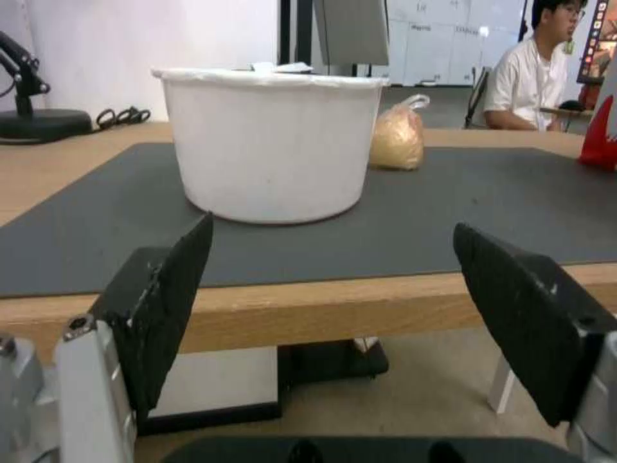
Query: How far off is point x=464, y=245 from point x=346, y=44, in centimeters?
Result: 195.1 cm.
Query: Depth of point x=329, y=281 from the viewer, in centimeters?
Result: 21.7 cm.
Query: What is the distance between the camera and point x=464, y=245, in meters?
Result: 0.119 m.
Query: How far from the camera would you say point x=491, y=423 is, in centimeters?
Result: 113.3 cm.
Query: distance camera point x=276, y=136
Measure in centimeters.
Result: 24.7 cm.
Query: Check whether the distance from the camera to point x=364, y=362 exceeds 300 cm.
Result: No.
